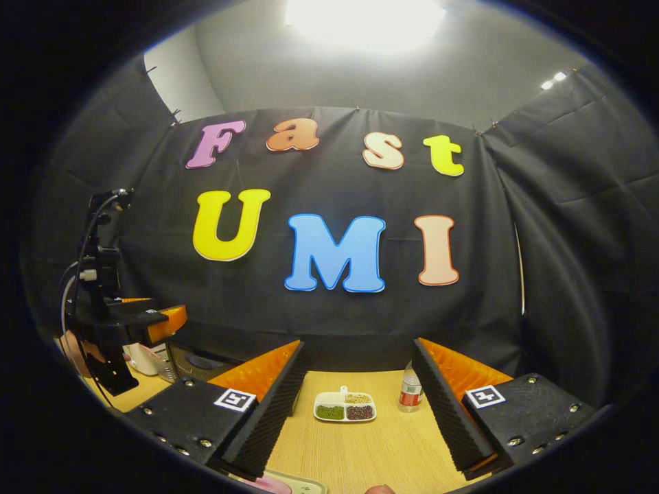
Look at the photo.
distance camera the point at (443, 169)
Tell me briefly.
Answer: Somewhere near 813 mm.
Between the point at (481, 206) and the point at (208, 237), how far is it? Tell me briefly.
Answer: Straight line: 1122 mm.
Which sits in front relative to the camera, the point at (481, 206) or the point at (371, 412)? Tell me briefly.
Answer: It looks like the point at (371, 412) is nearer.
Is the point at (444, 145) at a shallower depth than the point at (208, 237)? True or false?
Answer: False.
